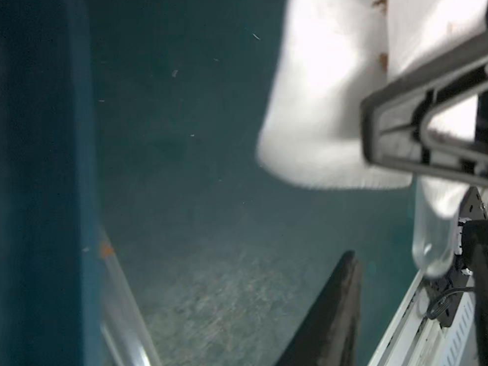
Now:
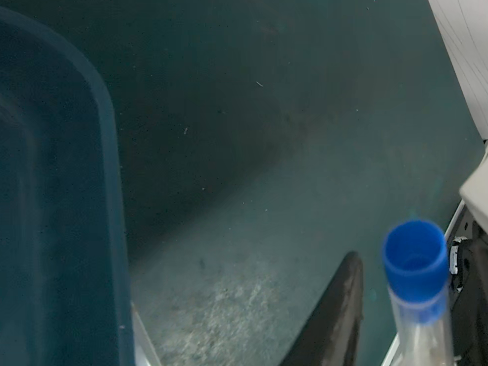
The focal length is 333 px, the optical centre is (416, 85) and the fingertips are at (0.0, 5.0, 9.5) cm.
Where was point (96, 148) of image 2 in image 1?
[64, 55]
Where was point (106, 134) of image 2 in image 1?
[75, 40]
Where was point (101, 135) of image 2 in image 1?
[69, 40]
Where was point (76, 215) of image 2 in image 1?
[43, 134]
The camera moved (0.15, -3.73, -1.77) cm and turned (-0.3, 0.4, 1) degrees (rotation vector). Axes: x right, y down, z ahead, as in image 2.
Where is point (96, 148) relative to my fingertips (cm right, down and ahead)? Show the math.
In image 1: (64, 55)
Lens distortion: small
Corrected for the turn = (64, 55) rotated by (0.3, -0.4, -1) degrees = (58, 59)
Shift in y = 59 - 148 = -89 px
Pixels from centre = 59 - 85 = -26 px
Depth = (focal length * move down - pixels from centre * move ahead) / shift = (333 * (-3.73) - (-26) * (-1.77)) / (-89) = (-1242.09 - 46.02) / (-89) = -1288.11 / (-89) = 14.5 cm
Right of the camera ~ -14.0 cm
Down from the camera ~ 2.6 cm
Offset = (right, down, depth) - fingertips = (-14.0, 2.6, 14.5) - (0.0, 5.0, 9.5) = (-14.0, -2.4, 5.0) cm
Is that point where the fingertips would close? no
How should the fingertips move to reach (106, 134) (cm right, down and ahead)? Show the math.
In image 1: (75, 40)
Lens distortion: small
Corrected for the turn = (75, 40) rotated by (0.3, -0.4, -1) degrees = (69, 44)
Shift in y = 44 - 134 = -90 px
Pixels from centre = 44 - 85 = -41 px
Depth = (focal length * move down - pixels from centre * move ahead) / shift = (333 * (-3.73) - (-41) * (-1.77)) / (-90) = (-1242.09 - 72.57) / (-90) = -1314.66 / (-90) = 14.6 cm
Right of the camera = (x - centre x) * depth / focal length = (106 - 416) * 14.6 / 333 = -13.6 cm
Down from the camera = (y - centre y) * depth / focal length = (134 - 85) * 14.6 / 333 = 2.1 cm
Offset = (right, down, depth) - fingertips = (-13.6, 2.1, 14.6) - (0.0, 5.0, 9.5) = (-13.6, -2.9, 5.1) cm
Is that point where the fingertips would close? no
